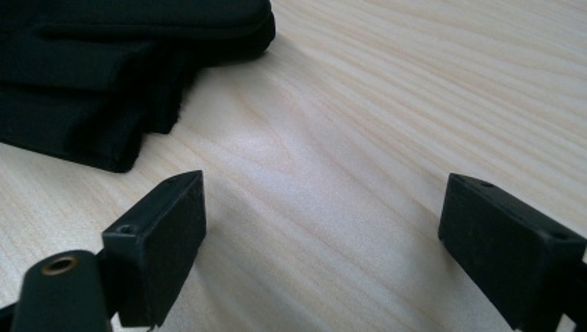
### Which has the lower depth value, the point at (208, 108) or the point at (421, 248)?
The point at (421, 248).

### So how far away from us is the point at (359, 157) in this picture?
~12 cm.

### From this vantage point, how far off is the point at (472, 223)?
~8 cm.

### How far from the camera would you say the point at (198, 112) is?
~13 cm.

